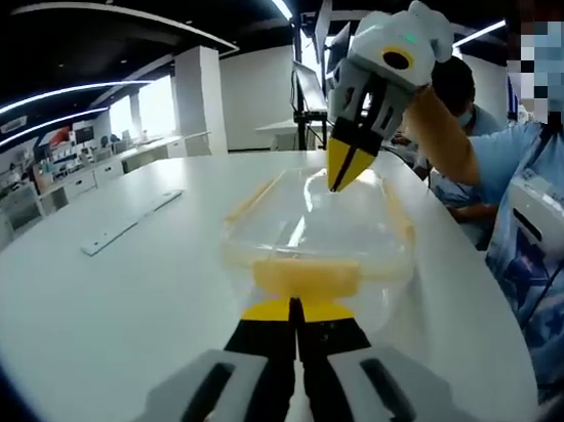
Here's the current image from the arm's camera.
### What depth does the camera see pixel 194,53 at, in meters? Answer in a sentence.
Its depth is about 3.255 meters.

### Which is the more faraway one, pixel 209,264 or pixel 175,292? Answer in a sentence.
Pixel 209,264 is further away.

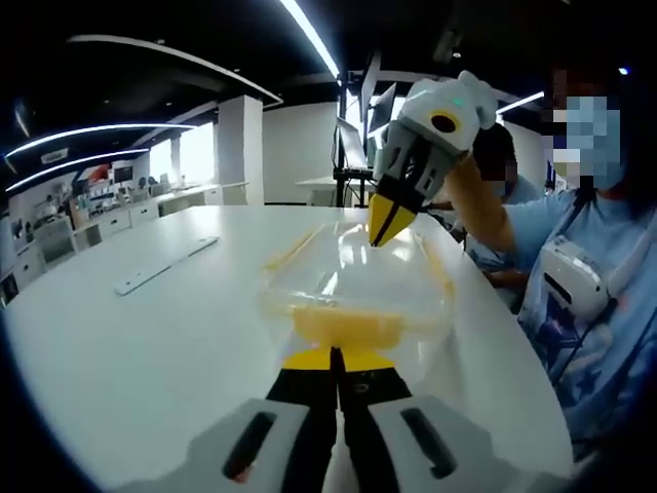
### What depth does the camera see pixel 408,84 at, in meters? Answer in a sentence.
Its depth is about 3.552 meters.

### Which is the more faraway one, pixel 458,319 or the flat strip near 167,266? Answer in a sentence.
The flat strip near 167,266 is further away.

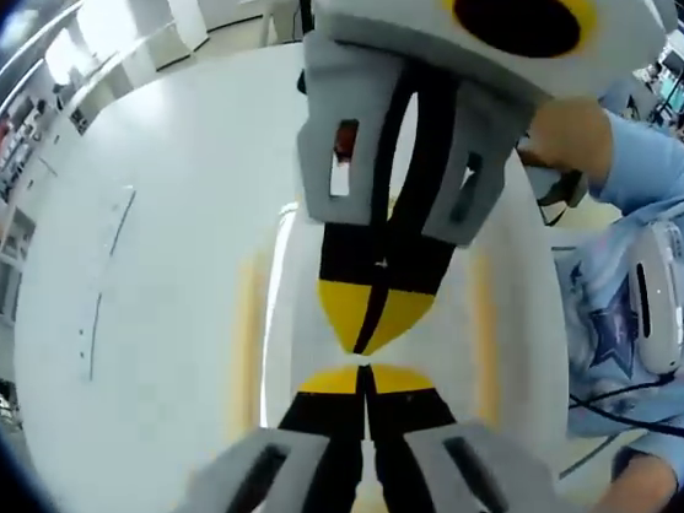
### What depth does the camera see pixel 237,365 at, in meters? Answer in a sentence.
Its depth is about 0.198 meters.

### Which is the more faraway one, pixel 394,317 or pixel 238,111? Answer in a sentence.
Pixel 238,111 is further away.

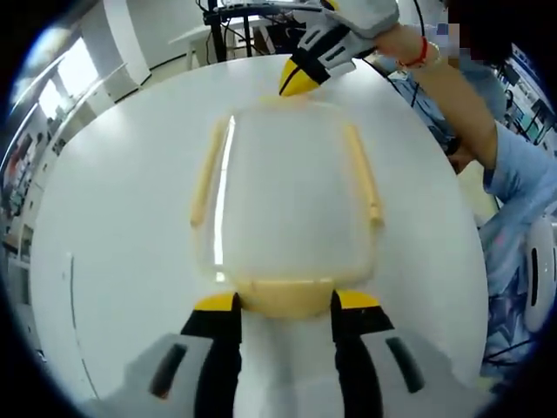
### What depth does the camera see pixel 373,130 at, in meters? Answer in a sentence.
Its depth is about 0.191 meters.

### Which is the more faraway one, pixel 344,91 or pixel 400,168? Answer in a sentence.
Pixel 344,91 is further away.

